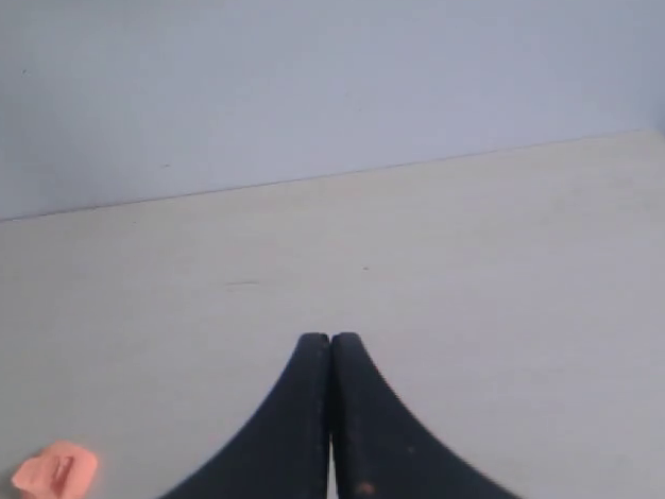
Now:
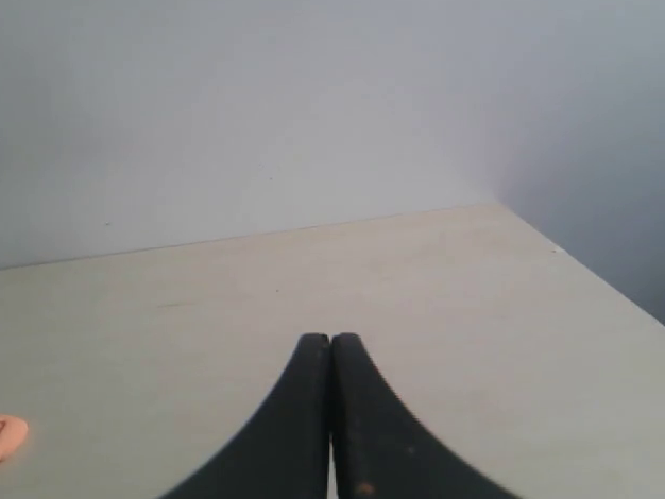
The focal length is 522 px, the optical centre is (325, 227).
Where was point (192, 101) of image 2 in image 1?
[258, 25]
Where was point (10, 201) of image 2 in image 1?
[54, 148]
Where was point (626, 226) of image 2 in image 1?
out of view
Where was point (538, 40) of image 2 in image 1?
out of view
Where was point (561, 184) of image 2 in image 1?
out of view
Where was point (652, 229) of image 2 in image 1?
out of view
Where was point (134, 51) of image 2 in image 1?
out of view
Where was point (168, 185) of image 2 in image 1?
[232, 127]
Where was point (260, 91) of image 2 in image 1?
[347, 9]
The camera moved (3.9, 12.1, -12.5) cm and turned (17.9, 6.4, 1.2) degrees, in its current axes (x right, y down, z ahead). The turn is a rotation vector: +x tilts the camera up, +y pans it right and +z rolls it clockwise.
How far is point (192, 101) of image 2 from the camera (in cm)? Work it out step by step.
In image 1: (258, 25)
Lens distortion: small
With the camera's turn undone = (258, 25) rotated by (-17.9, -6.4, -1.2) degrees = (201, 197)
Disparity in y = 197 - 101 = 96 px
Pixels from centre = 197 - 227 = -30 px
Depth = (focal length * move down - pixels from centre * move ahead) / disparity = (522 * 12.1 - (-30) * (-12.5)) / 96 = (6316.2 - 375) / 96 = 5941.2 / 96 = 61.9 cm
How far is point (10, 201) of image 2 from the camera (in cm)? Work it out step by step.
In image 1: (54, 148)
Lens distortion: small
With the camera's turn undone = (54, 148) rotated by (-17.9, -6.4, -1.2) degrees = (-26, 320)
Disparity in y = 320 - 201 = 119 px
Pixels from centre = 320 - 227 = 93 px
Depth = (focal length * move down - pixels from centre * move ahead) / disparity = (522 * 12.1 - 93 * (-12.5)) / 119 = (6316.2 - (-1162.5)) / 119 = 7478.7 / 119 = 62.8 cm
